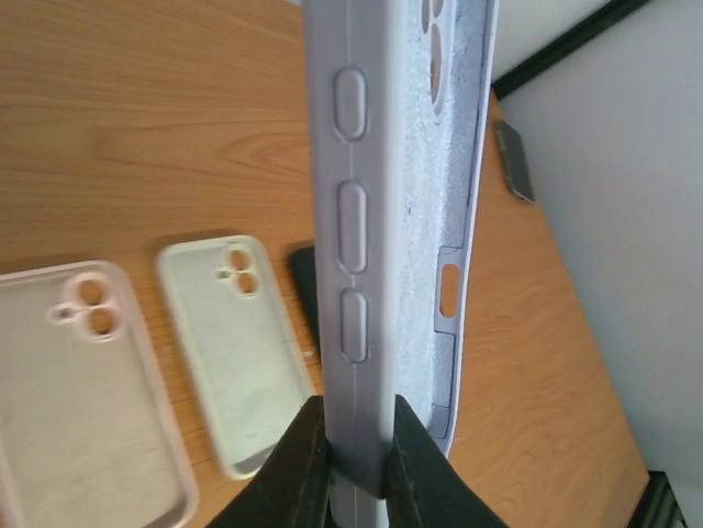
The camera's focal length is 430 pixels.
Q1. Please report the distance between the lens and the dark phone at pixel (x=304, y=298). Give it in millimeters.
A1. Depth: 334 mm.

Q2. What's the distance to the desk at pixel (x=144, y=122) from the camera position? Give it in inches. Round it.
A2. 12 in.

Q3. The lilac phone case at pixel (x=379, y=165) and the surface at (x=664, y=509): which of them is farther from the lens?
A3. The surface at (x=664, y=509) is more distant.

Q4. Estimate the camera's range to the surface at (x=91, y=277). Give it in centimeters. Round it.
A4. The depth is 24 cm.

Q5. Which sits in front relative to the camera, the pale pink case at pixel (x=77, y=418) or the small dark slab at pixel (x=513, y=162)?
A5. The pale pink case, by the look of it.

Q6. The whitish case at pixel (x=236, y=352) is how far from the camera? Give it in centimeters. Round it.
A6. About 29 cm.

